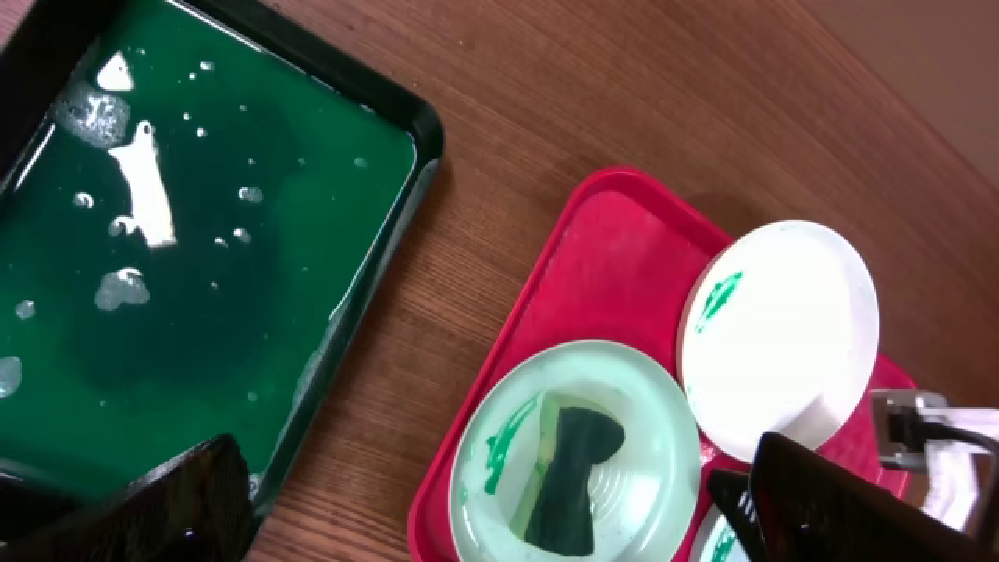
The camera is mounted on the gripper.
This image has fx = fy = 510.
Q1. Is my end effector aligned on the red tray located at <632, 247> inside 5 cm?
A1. no

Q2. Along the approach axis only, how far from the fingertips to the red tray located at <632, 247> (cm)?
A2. around 26.6 cm

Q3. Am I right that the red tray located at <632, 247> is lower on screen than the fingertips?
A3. no

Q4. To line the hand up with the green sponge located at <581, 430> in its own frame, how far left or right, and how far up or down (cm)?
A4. 5.1 cm to the right and 15.2 cm down

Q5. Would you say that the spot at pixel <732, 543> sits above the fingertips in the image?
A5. no

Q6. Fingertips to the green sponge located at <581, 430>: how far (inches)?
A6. around 9.4 in

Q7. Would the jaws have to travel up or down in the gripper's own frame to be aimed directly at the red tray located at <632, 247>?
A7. down

